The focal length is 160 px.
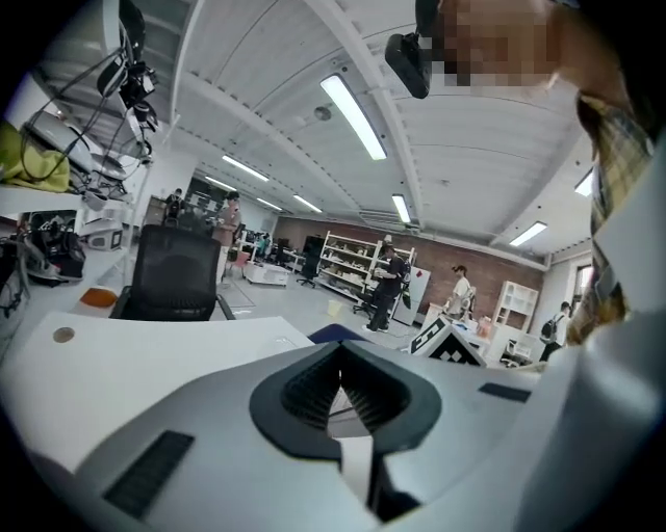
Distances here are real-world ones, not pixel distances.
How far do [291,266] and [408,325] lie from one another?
405.0 centimetres

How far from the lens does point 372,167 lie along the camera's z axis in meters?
2.576

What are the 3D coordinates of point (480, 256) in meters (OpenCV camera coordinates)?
(3.896, -0.233, 3.350)

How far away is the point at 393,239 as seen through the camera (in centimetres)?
469.3

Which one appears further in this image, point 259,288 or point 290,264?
point 290,264

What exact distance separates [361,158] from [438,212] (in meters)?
2.198

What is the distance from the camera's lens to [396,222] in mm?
4350

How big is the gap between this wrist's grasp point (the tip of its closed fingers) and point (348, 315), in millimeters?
3364

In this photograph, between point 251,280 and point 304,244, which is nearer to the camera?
point 251,280

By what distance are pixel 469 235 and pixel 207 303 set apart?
5320 mm

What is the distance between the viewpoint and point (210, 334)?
364 mm

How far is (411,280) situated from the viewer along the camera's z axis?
3.888 meters

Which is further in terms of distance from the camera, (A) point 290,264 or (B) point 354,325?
(A) point 290,264

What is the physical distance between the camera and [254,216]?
503.3cm

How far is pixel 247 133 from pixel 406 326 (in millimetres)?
5538

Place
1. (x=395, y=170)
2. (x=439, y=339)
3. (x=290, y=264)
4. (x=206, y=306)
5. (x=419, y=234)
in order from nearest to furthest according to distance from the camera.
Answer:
(x=439, y=339)
(x=206, y=306)
(x=395, y=170)
(x=419, y=234)
(x=290, y=264)

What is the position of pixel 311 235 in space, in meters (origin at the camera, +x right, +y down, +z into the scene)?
(-0.857, -1.034, 5.382)

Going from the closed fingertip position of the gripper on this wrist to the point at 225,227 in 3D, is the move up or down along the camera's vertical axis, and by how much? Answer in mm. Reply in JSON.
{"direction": "up", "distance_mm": 648}

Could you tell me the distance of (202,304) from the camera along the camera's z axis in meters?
0.735

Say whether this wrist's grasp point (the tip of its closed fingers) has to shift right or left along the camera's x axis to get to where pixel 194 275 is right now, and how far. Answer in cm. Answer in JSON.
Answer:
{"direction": "left", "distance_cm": 81.9}

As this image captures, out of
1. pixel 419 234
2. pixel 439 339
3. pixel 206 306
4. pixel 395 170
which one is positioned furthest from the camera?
pixel 419 234

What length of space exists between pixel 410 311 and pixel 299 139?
457.5 centimetres

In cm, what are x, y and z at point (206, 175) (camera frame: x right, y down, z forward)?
(-442.8, -307.7, 400.2)

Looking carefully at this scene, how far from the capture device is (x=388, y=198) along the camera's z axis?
138.77 inches

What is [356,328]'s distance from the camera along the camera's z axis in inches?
105.52

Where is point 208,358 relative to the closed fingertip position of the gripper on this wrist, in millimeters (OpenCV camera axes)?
(-315, 175, 171)

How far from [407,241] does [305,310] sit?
3539 mm
